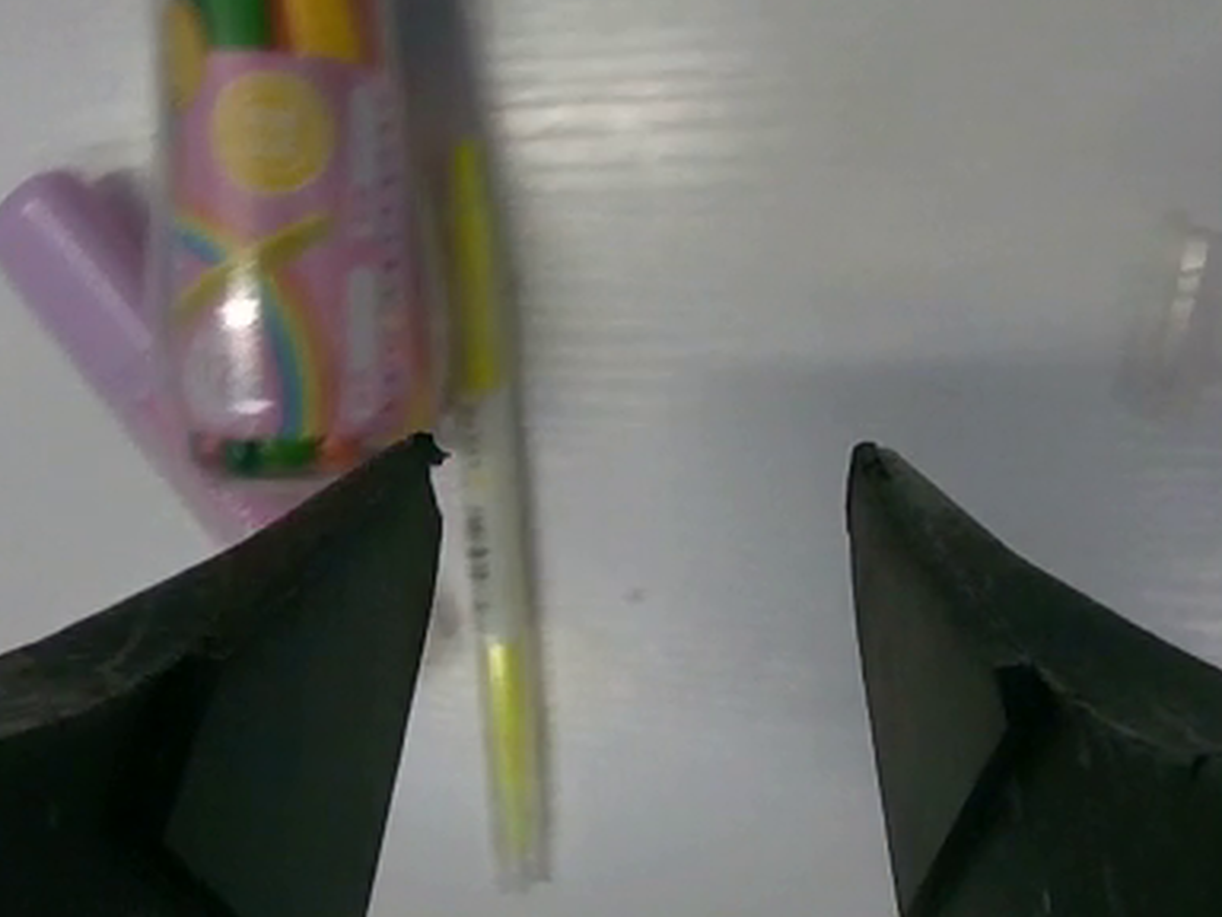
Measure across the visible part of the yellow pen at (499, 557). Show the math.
Real size ~ 14.5 cm
Endpoints: (458, 145), (532, 883)
Size in pixels = sqrt((532 - 458)**2 + (883 - 145)**2) = 742 px
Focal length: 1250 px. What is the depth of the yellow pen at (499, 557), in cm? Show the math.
Depth = focal length * real size / size in pixels = 1250 * 14.5 / 742 = 24.4 cm
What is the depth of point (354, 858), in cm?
11.6
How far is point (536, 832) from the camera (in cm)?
24.5
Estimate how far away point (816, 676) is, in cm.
23.1
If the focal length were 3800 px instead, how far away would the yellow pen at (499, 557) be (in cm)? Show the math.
Depth = focal length * real size / size in pixels = 3800 * 14.5 / 742 = 74.3 cm
